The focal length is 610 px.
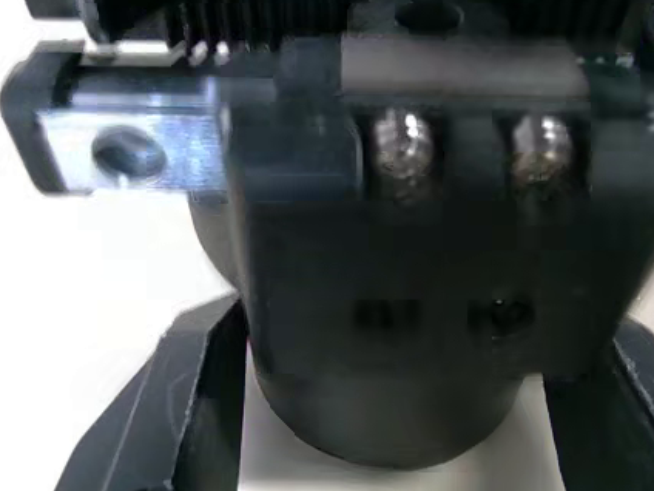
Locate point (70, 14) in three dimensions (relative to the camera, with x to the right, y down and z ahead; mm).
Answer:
(-24, -22, 58)

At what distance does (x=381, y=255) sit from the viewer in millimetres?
50

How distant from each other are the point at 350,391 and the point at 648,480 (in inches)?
1.34

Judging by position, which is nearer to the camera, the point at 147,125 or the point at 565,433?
the point at 147,125

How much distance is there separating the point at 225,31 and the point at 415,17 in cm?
1.9

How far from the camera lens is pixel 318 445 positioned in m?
0.088

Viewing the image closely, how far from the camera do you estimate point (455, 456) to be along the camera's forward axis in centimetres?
9.5

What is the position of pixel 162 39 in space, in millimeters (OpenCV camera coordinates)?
(-17, -21, 62)

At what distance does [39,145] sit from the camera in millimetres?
58

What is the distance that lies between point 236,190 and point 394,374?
0.082 ft

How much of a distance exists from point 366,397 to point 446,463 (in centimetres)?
3.0

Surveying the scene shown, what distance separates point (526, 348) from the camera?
0.057 metres

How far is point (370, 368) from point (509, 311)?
15 mm

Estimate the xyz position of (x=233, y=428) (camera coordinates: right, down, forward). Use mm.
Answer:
(-13, 25, 81)

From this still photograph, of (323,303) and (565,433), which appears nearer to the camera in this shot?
(323,303)

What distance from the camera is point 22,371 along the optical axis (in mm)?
107

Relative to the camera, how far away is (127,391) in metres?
0.067

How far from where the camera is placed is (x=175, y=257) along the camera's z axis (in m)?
0.120

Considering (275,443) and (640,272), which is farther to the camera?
(275,443)

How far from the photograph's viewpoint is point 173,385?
0.220 ft

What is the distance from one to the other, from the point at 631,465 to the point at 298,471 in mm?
51
